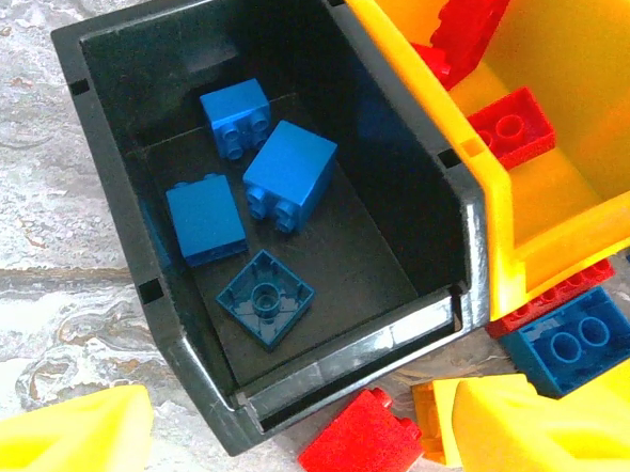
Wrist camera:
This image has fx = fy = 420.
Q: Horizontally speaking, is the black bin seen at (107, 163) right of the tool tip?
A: No.
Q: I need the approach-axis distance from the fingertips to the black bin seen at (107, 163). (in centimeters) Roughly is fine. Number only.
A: 8
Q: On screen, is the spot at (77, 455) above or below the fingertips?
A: Below.
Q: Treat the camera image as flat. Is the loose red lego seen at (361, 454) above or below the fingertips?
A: Below.
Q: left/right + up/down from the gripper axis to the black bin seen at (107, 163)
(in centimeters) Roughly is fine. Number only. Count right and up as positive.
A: (-7, 4)
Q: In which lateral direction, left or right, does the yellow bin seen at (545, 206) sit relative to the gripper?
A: right
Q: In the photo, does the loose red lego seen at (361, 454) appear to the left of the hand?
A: No.
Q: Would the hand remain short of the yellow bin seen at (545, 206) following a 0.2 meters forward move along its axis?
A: No.
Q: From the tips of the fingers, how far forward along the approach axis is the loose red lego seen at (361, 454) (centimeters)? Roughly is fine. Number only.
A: 4
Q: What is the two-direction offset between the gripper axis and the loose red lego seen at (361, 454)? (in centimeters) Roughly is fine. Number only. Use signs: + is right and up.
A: (2, -7)
